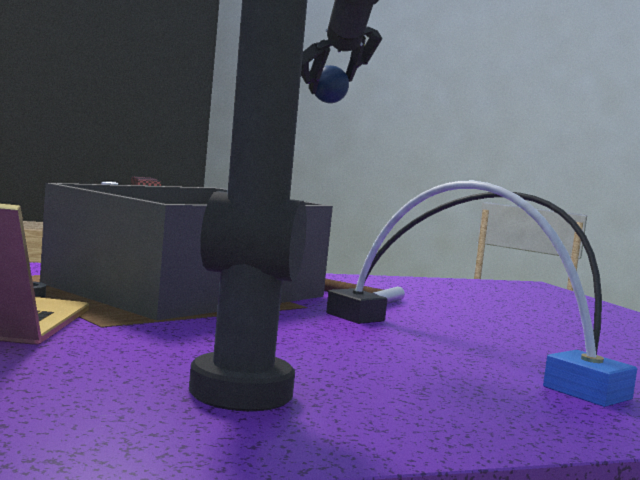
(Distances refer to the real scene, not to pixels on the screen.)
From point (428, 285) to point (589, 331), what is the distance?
0.746m

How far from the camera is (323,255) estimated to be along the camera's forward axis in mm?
1467

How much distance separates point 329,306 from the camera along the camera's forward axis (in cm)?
134.1

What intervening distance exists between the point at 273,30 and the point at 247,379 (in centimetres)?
35.2

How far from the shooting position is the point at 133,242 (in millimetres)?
1198

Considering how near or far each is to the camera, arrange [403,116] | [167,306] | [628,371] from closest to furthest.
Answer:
[628,371]
[167,306]
[403,116]

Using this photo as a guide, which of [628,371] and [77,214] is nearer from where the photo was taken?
[628,371]

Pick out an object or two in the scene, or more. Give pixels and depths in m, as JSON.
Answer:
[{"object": "ball", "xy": [332, 85], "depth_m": 1.185}]

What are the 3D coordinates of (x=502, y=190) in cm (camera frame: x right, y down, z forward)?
(25.5, -6.9, 111.7)

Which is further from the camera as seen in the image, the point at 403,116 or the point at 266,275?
the point at 403,116

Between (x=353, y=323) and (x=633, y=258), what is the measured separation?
328.7 cm

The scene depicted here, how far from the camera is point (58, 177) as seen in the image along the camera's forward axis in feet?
15.081

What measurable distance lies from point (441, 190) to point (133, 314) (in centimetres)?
49.8

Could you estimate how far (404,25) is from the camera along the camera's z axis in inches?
189.18

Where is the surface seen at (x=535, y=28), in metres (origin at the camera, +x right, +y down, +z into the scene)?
(1.182, -1.160, 4.390)

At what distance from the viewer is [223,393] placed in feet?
2.688

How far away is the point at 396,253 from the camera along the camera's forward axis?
490.4cm

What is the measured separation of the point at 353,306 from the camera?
1.298m
